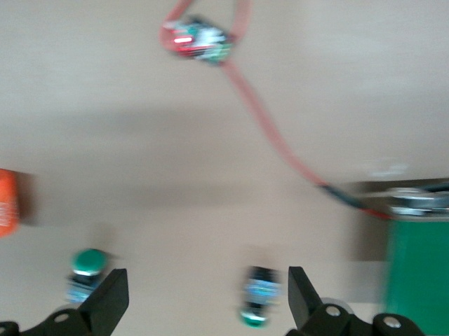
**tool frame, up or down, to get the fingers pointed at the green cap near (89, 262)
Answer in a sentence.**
In the gripper's frame, the vertical direction toward the green cap near (89, 262) is down.

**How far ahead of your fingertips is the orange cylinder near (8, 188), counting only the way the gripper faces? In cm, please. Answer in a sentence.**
Along the tool axis, the orange cylinder near (8, 188) sits beyond the tool tip by 18.5 centimeters.

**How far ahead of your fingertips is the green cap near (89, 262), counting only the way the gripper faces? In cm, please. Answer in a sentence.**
Along the tool axis, the green cap near (89, 262) sits beyond the tool tip by 19.8 centimeters.

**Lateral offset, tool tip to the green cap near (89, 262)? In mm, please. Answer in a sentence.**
To be in line with the green cap near (89, 262), the fingertips should slide 178 millimeters to the left.

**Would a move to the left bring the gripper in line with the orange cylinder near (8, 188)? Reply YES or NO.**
YES

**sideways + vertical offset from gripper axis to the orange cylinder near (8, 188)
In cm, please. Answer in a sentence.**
The sideways and vertical offset from the gripper's axis to the orange cylinder near (8, 188) is 27.1 centimeters to the left and 2.3 centimeters up.

